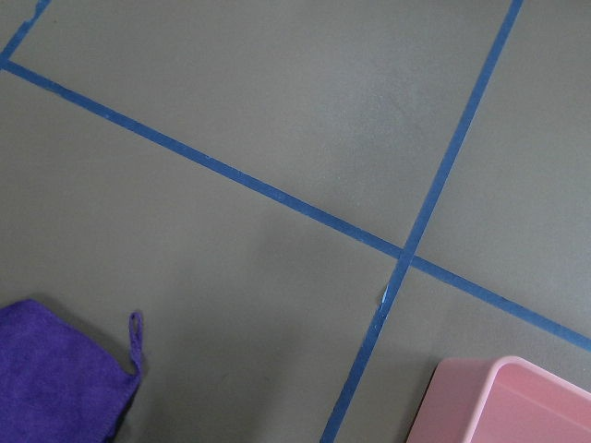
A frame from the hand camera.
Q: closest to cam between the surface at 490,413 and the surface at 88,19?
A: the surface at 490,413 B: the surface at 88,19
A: A: the surface at 490,413
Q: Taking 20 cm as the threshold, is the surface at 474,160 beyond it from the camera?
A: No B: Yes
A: B: Yes
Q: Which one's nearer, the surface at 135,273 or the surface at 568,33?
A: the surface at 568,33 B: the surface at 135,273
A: B: the surface at 135,273
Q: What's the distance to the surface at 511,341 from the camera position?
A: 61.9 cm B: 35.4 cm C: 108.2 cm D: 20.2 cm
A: B: 35.4 cm
